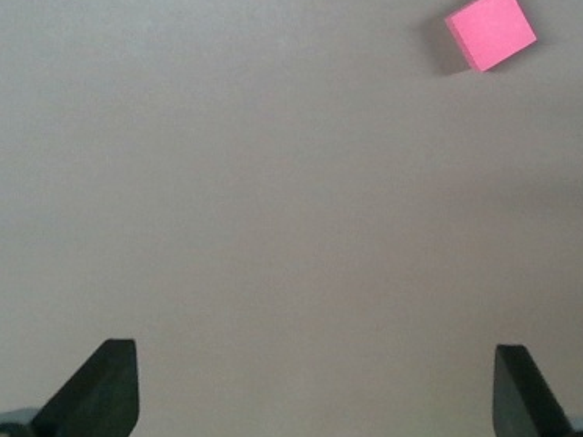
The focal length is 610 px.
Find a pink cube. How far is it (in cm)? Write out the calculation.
Position in the image: (491, 28)
Edges: (459, 47), (522, 11)
Apparent size = √((522 − 459)² + (47 − 11)²) = 73 px
Real size ≈ 6.5 cm
Distance from the camera = focal length × real size ÷ apparent size = 610 × 6.5 ÷ 73 = 54.3 cm
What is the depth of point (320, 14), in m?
0.621
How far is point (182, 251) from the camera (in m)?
0.678
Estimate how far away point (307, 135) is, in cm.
64.5
